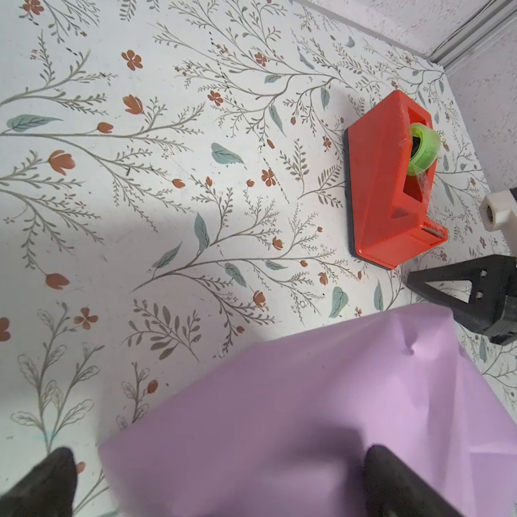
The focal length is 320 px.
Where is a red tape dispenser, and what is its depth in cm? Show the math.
Pixel: (393, 232)
Edges: (385, 98), (401, 263)
Span in the image = √((401 - 385)² + (263 - 98)²) = 166 px
True span ≈ 15.9 cm
Distance from the camera = focal length · true span / span in the image = 320 · 15.9 / 166 = 30.7 cm
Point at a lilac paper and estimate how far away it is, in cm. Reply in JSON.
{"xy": [254, 499], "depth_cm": 7.9}
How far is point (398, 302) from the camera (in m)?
0.342
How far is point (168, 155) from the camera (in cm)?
24.8
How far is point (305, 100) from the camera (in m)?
0.354
